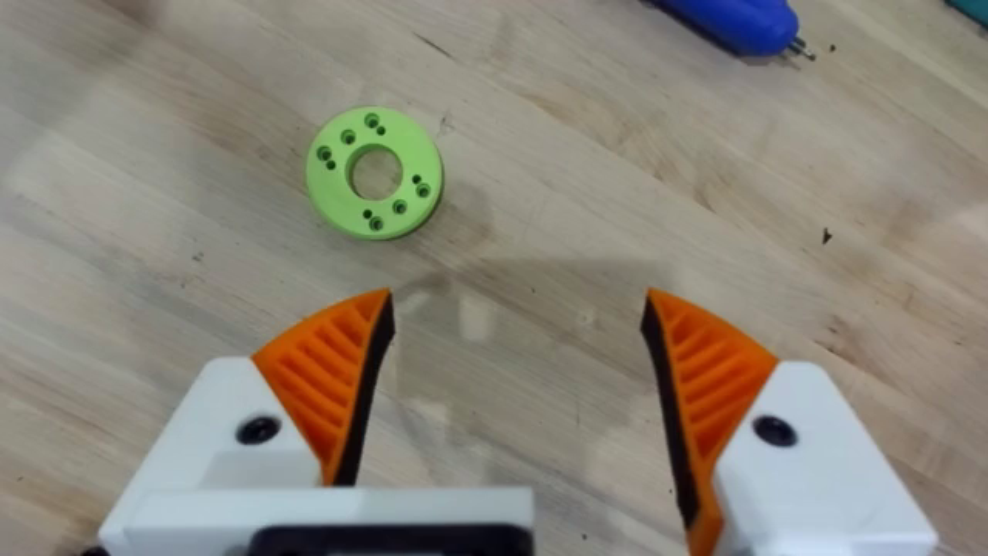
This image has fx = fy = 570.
Question: Set the gripper width for the green disc at pixel 368,128: how wide is it? Reply in plain English.
Answer: About 8.8cm across.

Question: Find the distance between the green disc at pixel 368,128 and the camera. Reply in plain English.
Answer: Looks like 37.1cm.

